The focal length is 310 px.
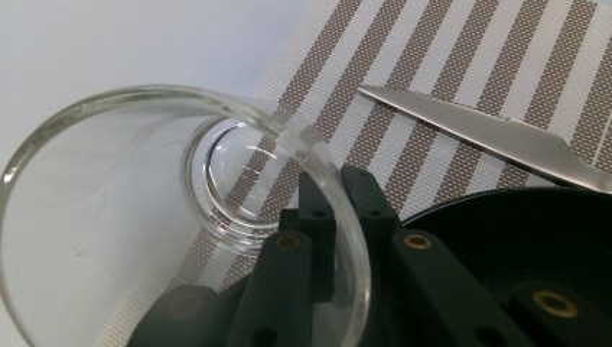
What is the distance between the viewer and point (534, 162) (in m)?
0.144

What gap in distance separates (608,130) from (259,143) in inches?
6.62

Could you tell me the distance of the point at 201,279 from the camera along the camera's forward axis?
13.8 centimetres

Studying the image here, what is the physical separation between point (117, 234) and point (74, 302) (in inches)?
1.34

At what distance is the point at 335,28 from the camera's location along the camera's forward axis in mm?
174

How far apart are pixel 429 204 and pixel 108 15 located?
0.213 metres

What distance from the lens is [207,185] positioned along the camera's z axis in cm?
15.8

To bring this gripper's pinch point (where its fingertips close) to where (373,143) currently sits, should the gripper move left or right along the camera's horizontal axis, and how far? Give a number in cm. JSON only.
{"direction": "right", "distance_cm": 2.5}

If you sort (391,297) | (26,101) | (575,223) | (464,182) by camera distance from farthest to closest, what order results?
(26,101) > (464,182) > (575,223) > (391,297)

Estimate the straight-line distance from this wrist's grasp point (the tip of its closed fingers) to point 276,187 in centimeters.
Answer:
4.4

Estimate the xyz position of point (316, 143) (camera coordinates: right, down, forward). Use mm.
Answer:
(6, -15, 151)

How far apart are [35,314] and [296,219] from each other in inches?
5.47

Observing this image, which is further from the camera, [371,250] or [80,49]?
[80,49]

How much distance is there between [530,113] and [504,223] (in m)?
0.068

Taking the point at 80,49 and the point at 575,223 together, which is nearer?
the point at 575,223

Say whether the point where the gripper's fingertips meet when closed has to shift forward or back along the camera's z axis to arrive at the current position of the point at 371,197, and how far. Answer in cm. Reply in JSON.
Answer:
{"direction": "back", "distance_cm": 2.3}

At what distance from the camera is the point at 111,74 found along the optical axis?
178mm

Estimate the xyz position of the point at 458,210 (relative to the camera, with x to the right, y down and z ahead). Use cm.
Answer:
(5.9, 1.4, 11.9)

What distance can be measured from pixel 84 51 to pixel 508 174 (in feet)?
0.788

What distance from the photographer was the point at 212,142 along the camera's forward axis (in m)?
0.162

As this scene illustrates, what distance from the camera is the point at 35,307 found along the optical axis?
0.141 meters

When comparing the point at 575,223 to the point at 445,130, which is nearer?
the point at 575,223

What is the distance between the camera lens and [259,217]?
14.7 centimetres

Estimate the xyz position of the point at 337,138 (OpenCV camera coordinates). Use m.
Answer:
(0.016, -0.018, 0.157)

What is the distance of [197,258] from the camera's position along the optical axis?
0.474ft

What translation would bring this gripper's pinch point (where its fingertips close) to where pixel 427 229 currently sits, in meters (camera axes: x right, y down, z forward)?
(0.038, 0.013, 0.008)

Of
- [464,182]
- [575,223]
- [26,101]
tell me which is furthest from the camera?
[26,101]
